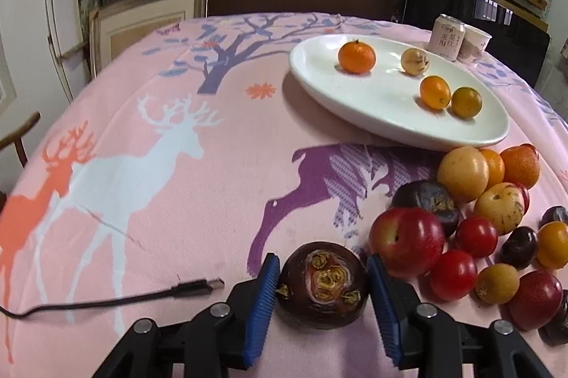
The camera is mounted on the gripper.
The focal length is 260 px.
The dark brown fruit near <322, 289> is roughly 39 mm across.
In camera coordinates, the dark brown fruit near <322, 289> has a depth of 105 mm.
